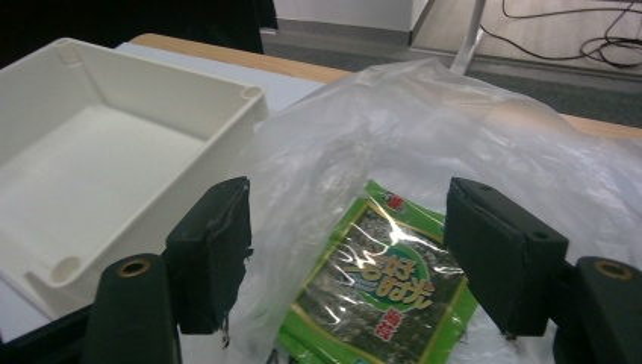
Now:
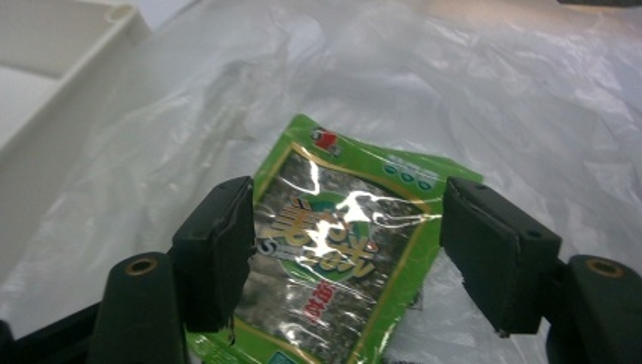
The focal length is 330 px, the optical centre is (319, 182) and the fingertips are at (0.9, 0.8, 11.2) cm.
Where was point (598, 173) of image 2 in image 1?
[604, 249]
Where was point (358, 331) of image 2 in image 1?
[421, 349]
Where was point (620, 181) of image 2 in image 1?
[620, 256]
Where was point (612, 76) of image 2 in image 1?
[613, 181]
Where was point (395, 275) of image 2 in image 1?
[449, 310]
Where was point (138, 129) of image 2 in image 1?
[256, 177]
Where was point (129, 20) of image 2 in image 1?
[258, 98]
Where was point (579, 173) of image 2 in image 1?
[590, 248]
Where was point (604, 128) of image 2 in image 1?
[608, 217]
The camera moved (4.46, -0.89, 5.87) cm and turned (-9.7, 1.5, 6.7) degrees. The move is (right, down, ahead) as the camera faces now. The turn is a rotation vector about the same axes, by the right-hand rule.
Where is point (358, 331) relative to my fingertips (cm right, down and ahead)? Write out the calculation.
Match in image 1: (421, 349)
Lens distortion: small
Corrected for the turn = (421, 349) rotated by (9.7, -1.5, -6.7) degrees = (420, 272)
Parallax in x = 420 - 358 = 62 px
Pixels from centre = 420 - 319 = 101 px
Depth = (focal length × move right - pixels from centre × move ahead) / parallax = (330 × 4.46 - 101 × 5.87) / 62 = (1471.8 - 592.87) / 62 = 878.93 / 62 = 14.2 cm
Right of the camera = (x - centre x) × depth / focal length = (358 - 319) × 14.2 / 330 = 1.7 cm
Down from the camera = (y - centre y) × depth / focal length = (331 - 182) × 14.2 / 330 = 6.4 cm
From the fingertips = (right, down, depth) - fingertips = (1.7, 6.4, 14.2) - (0.9, 0.8, 11.2) = (0.8, 5.6, 3.0) cm
If I closed now, would that point be between the fingertips? no
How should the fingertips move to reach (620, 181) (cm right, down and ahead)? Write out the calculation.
Match in image 1: (620, 256)
Lens distortion: small
Corrected for the turn = (620, 256) rotated by (9.7, -1.5, -6.7) degrees = (604, 165)
Parallax in x = 604 - 620 = -16 px
Pixels from centre = 604 - 319 = 285 px
Depth = (focal length × move right - pixels from centre × move ahead) / parallax = (330 × 4.46 - 285 × 5.87) / (-16) = (1471.8 - 1672.95) / (-16) = -201.15 / (-16) = 12.6 cm
Right of the camera = (x - centre x) × depth / focal length = (620 - 319) × 12.6 / 330 = 11.5 cm
Down from the camera = (y - centre y) × depth / focal length = (181 - 182) × 12.6 / 330 = 0.0 cm
From the fingertips = (right, down, depth) - fingertips = (11.5, 0.0, 12.6) - (0.9, 0.8, 11.2) = (10.6, -0.8, 1.4) cm
If I closed now, would that point be between the fingertips? no
